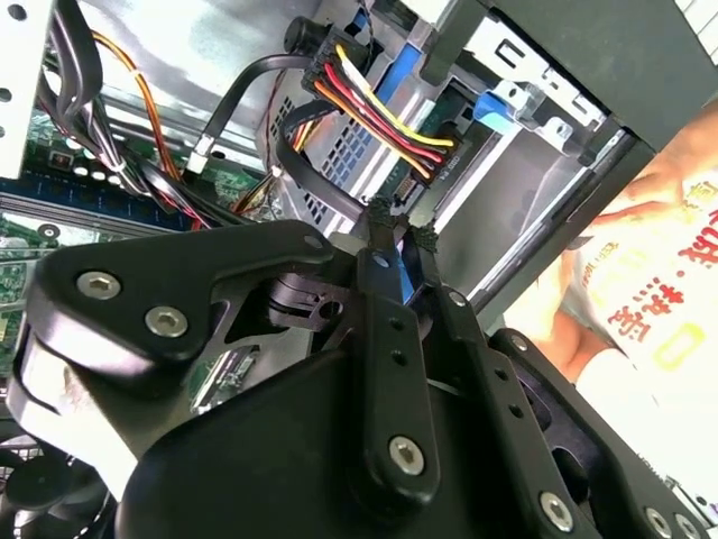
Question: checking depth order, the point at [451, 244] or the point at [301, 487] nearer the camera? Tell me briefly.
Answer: Pretty sure it's the point at [301, 487].

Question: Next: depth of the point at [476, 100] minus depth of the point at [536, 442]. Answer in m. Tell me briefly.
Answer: By about 0.095 m.

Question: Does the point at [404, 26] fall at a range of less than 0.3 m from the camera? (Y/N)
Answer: Y

